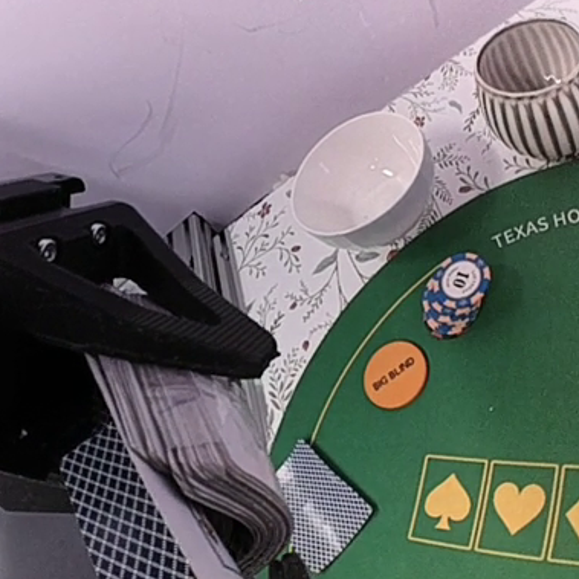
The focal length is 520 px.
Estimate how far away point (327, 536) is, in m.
0.331
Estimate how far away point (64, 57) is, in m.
0.465
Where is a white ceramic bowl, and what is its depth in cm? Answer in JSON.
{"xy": [361, 191], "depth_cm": 41.7}
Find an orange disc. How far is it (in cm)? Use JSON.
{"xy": [396, 378], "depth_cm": 34.9}
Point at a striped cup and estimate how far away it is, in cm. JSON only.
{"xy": [549, 97], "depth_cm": 27.4}
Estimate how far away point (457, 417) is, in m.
0.309
